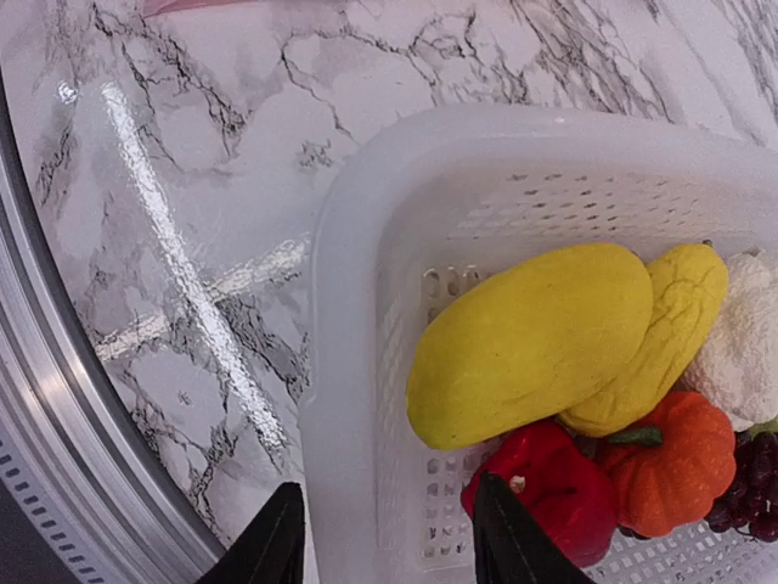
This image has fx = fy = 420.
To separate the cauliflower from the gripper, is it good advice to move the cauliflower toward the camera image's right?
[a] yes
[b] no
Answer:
[a]
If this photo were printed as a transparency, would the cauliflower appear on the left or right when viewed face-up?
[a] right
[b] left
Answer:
[a]
